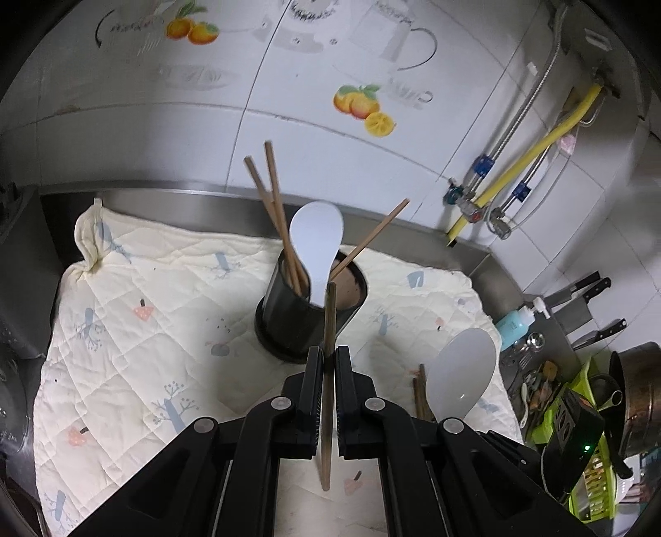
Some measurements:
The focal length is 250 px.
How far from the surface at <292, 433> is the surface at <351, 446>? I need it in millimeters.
18 millimeters
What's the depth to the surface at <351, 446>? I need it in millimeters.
65 millimeters
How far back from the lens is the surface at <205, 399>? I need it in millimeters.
228 millimeters
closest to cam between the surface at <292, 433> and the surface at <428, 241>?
the surface at <292, 433>
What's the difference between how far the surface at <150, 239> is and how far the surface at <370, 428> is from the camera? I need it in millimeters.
210 millimeters
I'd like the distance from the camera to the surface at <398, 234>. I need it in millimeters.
438 millimeters
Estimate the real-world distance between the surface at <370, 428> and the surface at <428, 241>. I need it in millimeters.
467 millimeters
